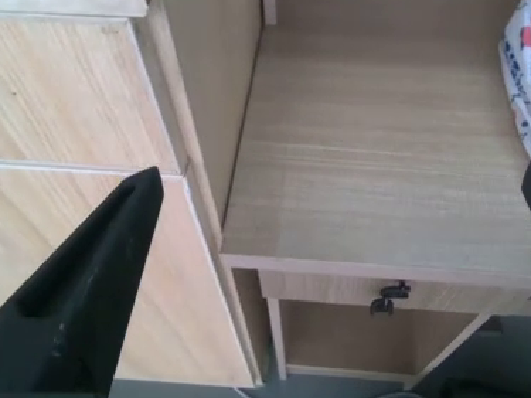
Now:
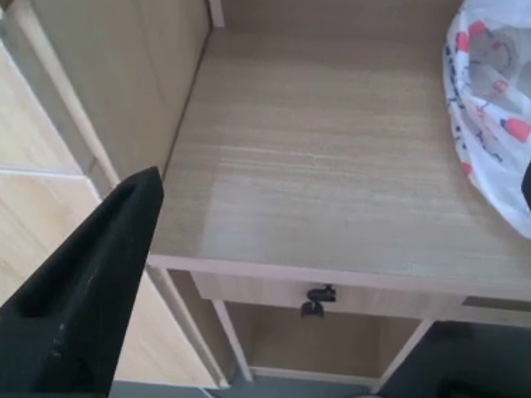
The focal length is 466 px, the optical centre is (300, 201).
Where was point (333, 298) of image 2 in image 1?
[406, 294]
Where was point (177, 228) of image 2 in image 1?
[252, 227]
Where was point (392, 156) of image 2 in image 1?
[458, 152]
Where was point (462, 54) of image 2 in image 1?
[528, 49]
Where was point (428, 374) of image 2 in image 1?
[460, 370]
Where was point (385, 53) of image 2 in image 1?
[439, 49]
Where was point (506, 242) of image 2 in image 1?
out of view
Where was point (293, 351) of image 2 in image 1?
[329, 349]
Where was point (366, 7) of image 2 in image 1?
[414, 4]
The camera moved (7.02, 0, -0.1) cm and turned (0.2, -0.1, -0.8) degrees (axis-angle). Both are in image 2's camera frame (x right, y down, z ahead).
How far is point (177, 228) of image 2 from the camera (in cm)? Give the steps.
Same point in image 1: (252, 227)
Lens distortion: small
With the camera's turn undone = (252, 227) rotated by (-0.2, 0.1, 0.8) degrees = (252, 228)
Disparity in x = 252 - 177 = 75 px
Pixels from centre = 252 - 300 = -48 px
Depth = (focal length * move right - pixels from centre * move ahead) / disparity = (466 * 7.02 - (-48) * (-0.1)) / 75 = (3271.32 - 4.8) / 75 = 3266.52 / 75 = 43.6 cm
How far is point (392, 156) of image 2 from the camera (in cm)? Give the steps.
Same point in image 1: (458, 152)
Lens distortion: small
With the camera's turn undone = (458, 152) rotated by (-0.2, 0.1, 0.8) degrees = (460, 156)
Disparity in x = 460 - 392 = 68 px
Pixels from centre = 460 - 300 = 160 px
Depth = (focal length * move right - pixels from centre * move ahead) / disparity = (466 * 7.02 - 160 * (-0.1)) / 68 = (3271.32 - (-16)) / 68 = 3287.32 / 68 = 48.3 cm
